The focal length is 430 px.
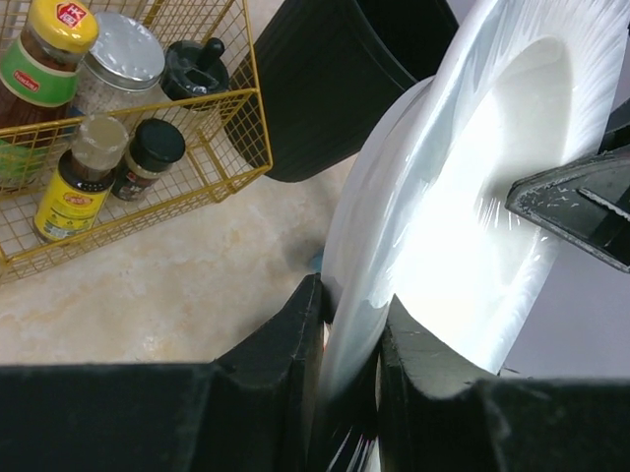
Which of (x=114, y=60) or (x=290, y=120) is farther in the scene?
(x=290, y=120)

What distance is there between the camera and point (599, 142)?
19.4cm

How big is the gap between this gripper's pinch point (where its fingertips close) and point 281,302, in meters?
0.421

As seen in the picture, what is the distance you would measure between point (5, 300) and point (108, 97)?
20.1cm

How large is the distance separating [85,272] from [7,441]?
444 mm

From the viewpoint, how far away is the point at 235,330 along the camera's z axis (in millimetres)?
507

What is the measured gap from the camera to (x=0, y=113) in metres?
0.294

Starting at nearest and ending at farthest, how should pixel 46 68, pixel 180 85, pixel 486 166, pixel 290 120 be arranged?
pixel 486 166 < pixel 46 68 < pixel 180 85 < pixel 290 120

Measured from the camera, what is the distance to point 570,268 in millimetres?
725

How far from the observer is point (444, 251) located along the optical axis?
184 millimetres

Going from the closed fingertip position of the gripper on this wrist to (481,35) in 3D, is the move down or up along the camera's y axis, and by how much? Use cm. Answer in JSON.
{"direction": "up", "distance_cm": 6.5}

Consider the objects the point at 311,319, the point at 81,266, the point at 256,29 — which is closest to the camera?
the point at 311,319

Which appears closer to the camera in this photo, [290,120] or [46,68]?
[46,68]

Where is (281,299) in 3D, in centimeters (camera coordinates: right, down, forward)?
(-4.3, 8.3, 56.2)

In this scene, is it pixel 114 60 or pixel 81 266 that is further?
pixel 81 266

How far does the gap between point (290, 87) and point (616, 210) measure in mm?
374

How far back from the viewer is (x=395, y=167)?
0.093 metres

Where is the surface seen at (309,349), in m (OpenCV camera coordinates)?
(-0.001, 0.025, 0.096)

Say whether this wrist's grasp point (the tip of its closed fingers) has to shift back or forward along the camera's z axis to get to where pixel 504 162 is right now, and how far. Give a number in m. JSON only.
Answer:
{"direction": "forward", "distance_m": 0.035}

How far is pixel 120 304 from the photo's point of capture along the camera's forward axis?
0.439m

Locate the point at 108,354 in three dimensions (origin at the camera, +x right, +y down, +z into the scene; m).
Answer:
(-0.195, 0.113, 0.418)

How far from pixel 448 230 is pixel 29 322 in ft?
1.237

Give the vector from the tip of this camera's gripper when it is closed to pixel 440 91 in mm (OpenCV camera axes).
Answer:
(16, -51, -58)

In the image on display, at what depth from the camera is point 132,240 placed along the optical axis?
46.8 centimetres

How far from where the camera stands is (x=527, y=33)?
12.3 cm

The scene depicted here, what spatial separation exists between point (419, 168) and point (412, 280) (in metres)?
0.089

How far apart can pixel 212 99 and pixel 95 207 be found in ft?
0.462
